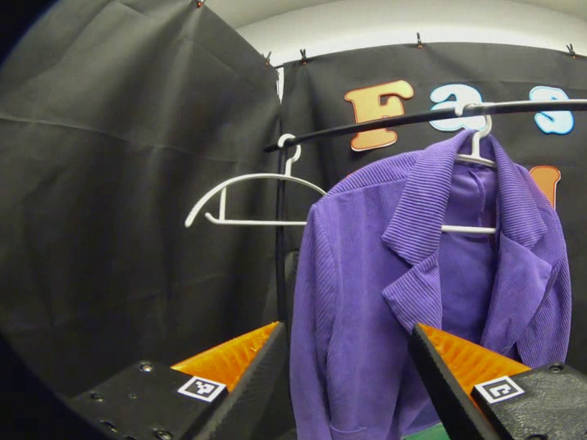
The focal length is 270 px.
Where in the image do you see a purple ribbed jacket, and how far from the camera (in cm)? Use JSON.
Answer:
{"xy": [394, 292], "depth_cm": 23.0}

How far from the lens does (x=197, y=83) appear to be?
61.1cm

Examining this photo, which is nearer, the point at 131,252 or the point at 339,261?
the point at 339,261

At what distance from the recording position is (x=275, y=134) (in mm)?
982

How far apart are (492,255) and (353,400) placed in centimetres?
25.4

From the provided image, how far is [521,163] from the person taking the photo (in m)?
0.591

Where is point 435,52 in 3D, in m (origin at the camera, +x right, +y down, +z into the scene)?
(0.520, -0.764, 0.720)

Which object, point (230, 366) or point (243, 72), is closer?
point (230, 366)

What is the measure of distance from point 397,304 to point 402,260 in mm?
50

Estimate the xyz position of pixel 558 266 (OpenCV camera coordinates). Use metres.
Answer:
(0.307, 0.074, 0.186)

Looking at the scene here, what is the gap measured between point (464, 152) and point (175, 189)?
58.4cm

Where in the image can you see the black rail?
(566, 106)

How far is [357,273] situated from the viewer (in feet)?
0.772

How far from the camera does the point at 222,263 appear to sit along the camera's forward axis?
71.6 cm

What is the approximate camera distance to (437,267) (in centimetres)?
23.5

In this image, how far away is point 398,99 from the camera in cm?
80.0

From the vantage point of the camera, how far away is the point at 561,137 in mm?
502

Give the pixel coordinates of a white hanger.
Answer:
(475, 153)

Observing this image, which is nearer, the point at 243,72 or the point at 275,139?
the point at 243,72

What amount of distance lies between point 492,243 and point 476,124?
697 millimetres
